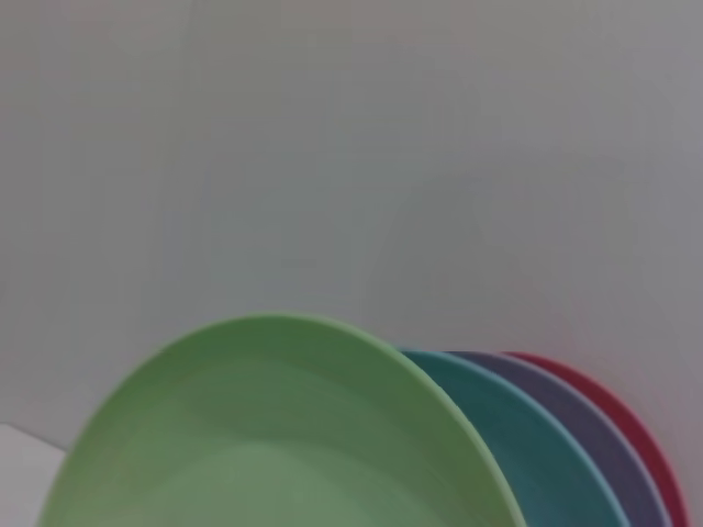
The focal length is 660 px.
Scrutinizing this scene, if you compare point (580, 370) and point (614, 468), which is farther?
point (580, 370)

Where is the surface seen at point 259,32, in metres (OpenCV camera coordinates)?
(-0.066, -0.155, 0.445)

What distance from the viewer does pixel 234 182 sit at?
1.567 feet

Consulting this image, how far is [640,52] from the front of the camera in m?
0.361

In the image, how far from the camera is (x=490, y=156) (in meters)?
0.395

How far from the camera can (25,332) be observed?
57.9 cm

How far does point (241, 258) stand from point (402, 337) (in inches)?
5.30

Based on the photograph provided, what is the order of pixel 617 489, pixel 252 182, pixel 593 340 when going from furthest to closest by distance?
1. pixel 252 182
2. pixel 593 340
3. pixel 617 489

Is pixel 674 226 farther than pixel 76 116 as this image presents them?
No

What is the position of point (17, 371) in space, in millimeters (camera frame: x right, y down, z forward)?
(-298, 93, 585)

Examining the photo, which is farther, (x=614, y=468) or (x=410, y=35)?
(x=410, y=35)

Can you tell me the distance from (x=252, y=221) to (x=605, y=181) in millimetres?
236

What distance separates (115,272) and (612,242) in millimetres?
371

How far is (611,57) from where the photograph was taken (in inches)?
14.50

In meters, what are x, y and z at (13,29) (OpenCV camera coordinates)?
(-0.268, -0.183, 0.520)

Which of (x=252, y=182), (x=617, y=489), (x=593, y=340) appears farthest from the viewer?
(x=252, y=182)

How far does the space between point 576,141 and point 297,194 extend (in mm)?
184

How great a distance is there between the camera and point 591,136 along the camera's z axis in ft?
1.213

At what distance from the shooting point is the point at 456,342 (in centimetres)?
40.2

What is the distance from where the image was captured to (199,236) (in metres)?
0.492

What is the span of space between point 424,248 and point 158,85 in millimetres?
232

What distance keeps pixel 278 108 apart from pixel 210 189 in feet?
0.268

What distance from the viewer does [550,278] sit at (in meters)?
0.373
